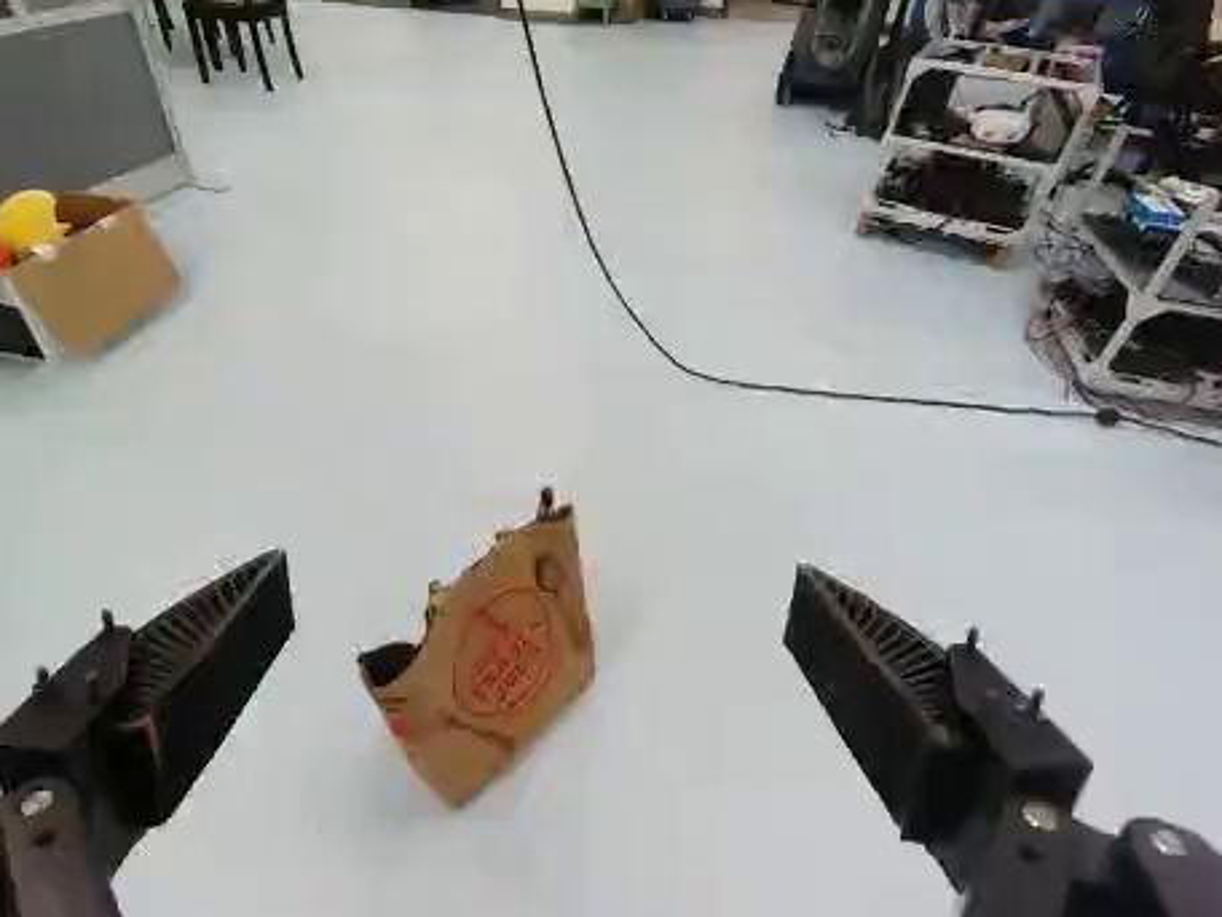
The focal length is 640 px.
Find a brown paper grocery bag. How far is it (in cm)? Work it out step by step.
Location: (499, 666)
Opposite edges: (403, 742), (579, 566)
Size in pixels = √((579 − 403)² + (742 − 566)²) = 249 px
Actual size ≈ 33.6 cm
Depth = focal length × actual size ÷ size in pixels = 640 × 33.6 ÷ 249 = 86.4 cm
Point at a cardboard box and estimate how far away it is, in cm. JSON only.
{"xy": [46, 309], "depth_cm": 158.5}
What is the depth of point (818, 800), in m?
0.927
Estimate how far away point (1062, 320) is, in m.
1.843
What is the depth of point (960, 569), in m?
1.258
